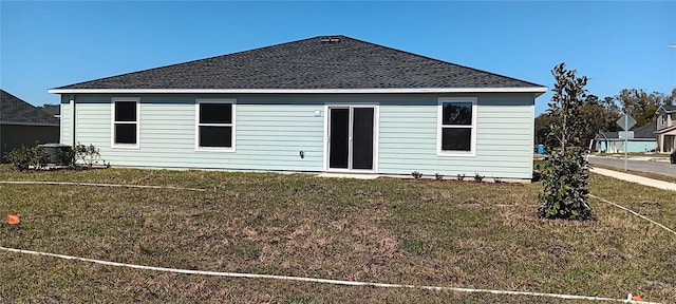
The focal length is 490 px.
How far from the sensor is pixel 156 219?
6457mm

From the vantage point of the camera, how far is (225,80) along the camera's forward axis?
13.6 m

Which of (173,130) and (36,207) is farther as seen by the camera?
(173,130)

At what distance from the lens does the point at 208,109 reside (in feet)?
43.7

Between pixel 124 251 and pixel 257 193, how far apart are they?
13.2 feet

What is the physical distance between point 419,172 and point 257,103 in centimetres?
460

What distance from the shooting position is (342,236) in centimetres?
560

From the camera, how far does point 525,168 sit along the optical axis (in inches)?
461

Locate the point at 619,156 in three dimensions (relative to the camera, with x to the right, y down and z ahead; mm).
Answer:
(24885, 420, 43562)

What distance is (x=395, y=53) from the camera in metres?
15.3

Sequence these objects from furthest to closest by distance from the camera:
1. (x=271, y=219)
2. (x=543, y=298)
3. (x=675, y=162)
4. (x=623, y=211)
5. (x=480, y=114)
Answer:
(x=675, y=162), (x=480, y=114), (x=623, y=211), (x=271, y=219), (x=543, y=298)

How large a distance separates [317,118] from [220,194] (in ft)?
15.3

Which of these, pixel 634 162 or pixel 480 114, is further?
pixel 634 162

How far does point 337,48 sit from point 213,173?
252 inches

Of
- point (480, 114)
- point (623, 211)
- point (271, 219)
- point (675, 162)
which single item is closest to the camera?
point (271, 219)

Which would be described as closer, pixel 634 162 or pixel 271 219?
pixel 271 219

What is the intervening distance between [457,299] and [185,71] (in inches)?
513

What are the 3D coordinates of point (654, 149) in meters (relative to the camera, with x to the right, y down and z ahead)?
(35.97, -0.30, 56.03)

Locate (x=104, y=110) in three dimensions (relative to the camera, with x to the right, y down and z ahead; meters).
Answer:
(-6.56, -1.17, 13.81)

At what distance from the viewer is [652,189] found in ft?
37.6

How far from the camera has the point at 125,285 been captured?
3924 mm

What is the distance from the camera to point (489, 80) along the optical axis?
39.1ft

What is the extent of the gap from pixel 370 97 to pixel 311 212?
19.7ft
